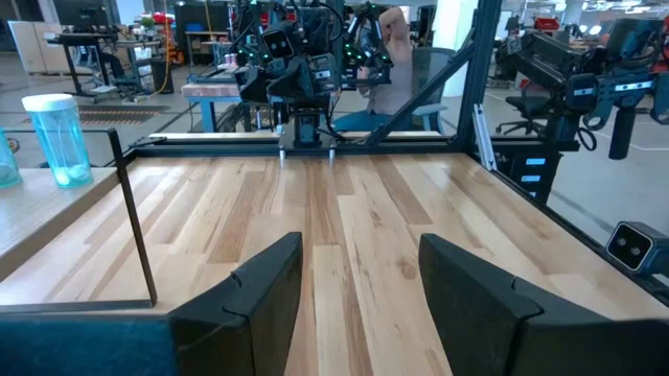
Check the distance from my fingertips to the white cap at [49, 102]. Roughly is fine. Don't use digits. two hundred thirty-nine millimetres
